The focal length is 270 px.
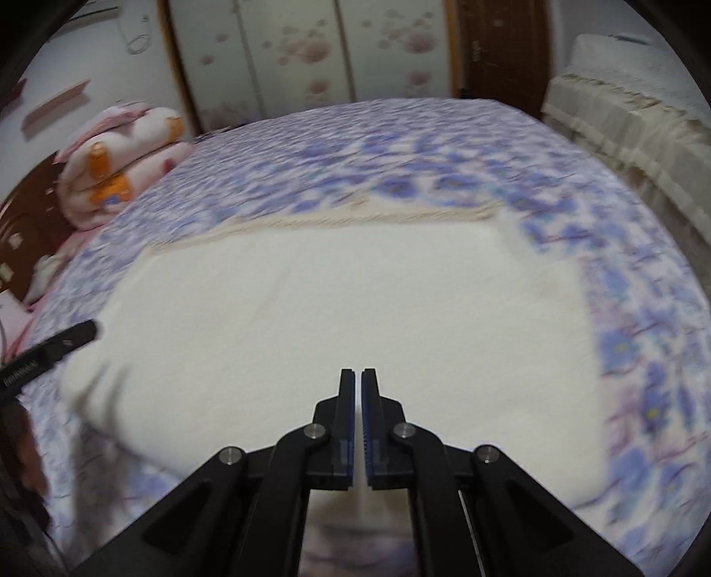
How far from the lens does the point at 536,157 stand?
401mm

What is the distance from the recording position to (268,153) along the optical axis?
0.629m

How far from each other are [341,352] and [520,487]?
0.157 meters

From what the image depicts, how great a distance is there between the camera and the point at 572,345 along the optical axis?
15.7cm

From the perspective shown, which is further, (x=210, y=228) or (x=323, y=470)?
(x=210, y=228)

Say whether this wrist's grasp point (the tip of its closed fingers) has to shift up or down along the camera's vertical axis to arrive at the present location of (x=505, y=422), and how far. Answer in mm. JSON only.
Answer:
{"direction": "down", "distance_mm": 38}

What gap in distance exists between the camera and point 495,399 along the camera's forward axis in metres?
0.154

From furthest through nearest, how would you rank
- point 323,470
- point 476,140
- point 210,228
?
1. point 476,140
2. point 210,228
3. point 323,470

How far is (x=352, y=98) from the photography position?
152.0 cm

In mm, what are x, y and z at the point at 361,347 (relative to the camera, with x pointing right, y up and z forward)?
(3, -31, 198)

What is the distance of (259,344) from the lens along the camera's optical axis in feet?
0.681

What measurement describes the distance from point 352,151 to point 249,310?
16.56 inches

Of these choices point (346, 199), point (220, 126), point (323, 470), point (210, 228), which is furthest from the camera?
point (220, 126)

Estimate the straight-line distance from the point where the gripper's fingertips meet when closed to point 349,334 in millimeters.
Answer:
80

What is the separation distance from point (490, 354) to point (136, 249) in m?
0.619

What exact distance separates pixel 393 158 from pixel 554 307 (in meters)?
0.380

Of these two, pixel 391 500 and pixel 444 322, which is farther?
pixel 444 322

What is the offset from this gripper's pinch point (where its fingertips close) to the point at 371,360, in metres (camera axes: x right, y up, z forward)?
(0.010, -0.003, 0.060)

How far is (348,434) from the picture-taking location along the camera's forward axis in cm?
8.0

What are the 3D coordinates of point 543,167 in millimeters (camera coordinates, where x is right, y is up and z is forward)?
(350, 258, 372)

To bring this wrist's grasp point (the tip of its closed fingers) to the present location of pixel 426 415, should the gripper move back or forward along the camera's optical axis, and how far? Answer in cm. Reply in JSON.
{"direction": "forward", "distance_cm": 2.8}

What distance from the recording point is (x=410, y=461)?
0.221 ft

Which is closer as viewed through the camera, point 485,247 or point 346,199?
point 485,247

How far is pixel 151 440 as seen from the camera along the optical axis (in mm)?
153

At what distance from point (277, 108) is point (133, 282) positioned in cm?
196.8

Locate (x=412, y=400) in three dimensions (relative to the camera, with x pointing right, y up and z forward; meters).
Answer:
(0.036, -0.061, 0.165)

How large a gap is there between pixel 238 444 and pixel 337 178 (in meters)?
0.387
